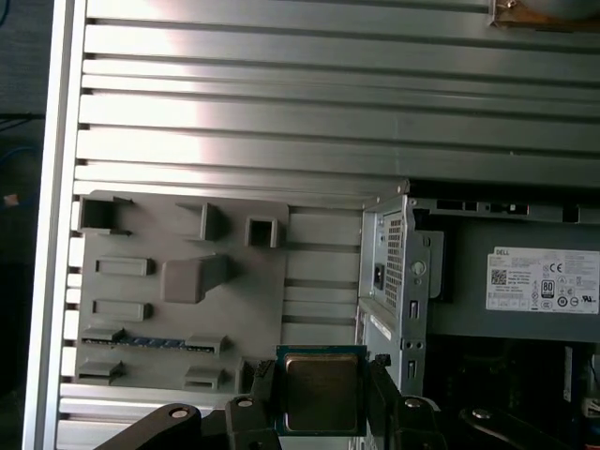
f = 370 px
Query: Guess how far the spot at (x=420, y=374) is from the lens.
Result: 23.5 centimeters
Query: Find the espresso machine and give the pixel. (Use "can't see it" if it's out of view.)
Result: can't see it
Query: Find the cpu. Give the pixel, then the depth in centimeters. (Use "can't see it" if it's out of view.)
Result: (x=322, y=392), 14.9 centimeters
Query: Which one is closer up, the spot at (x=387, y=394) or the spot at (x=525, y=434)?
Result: the spot at (x=525, y=434)
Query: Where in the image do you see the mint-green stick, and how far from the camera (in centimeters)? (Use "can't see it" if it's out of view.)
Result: can't see it
